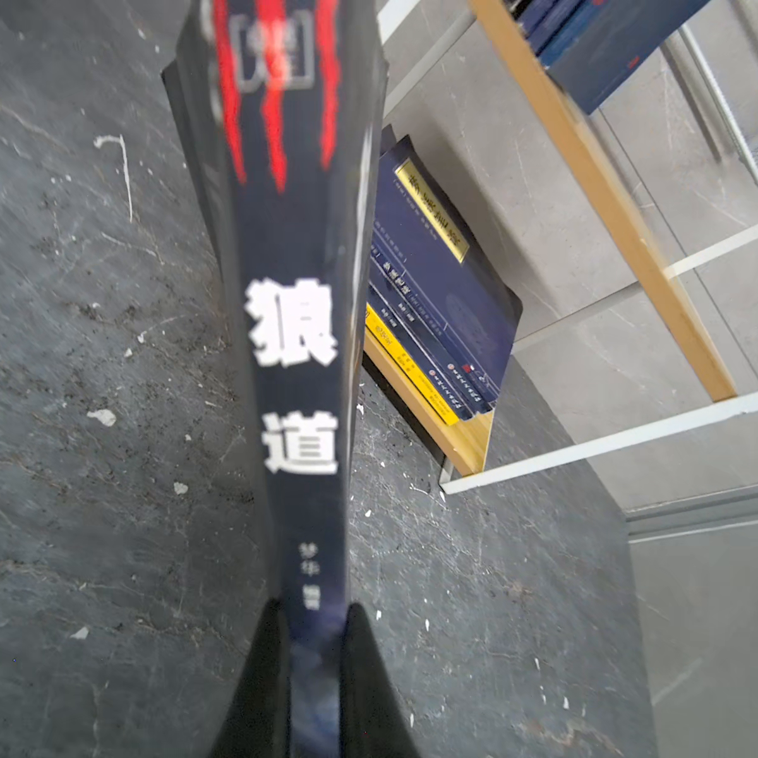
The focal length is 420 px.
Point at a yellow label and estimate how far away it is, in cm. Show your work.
Pixel: (406, 172)
Endpoints: (401, 164), (464, 256)
Apparent size = √((464 − 401)² + (256 − 164)²) = 112 px
Real size ≈ 8.9 cm
Distance from the camera = focal length × real size / apparent size = 420 × 8.9 / 112 = 33.4 cm
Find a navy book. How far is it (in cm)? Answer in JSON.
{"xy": [423, 243], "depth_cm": 33.3}
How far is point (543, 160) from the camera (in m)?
0.530
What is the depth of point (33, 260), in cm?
22.0
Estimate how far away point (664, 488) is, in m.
0.684
